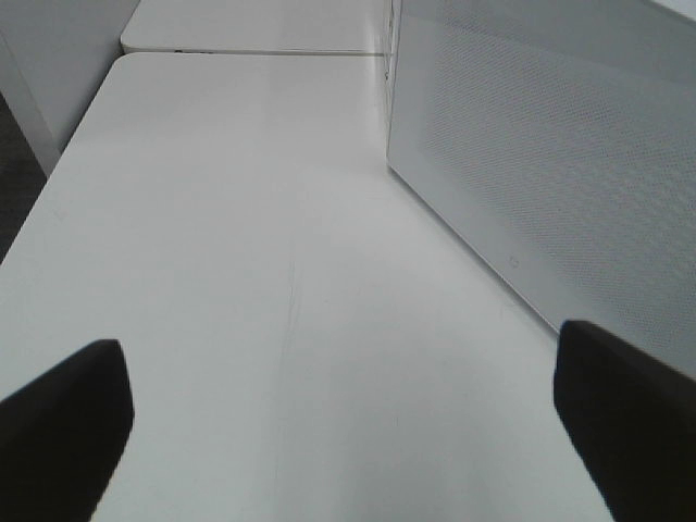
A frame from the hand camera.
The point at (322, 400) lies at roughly 0.389 m from the camera.
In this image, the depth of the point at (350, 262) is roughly 0.478 m.
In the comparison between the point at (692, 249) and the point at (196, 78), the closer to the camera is the point at (692, 249).
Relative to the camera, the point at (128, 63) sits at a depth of 0.712 m.
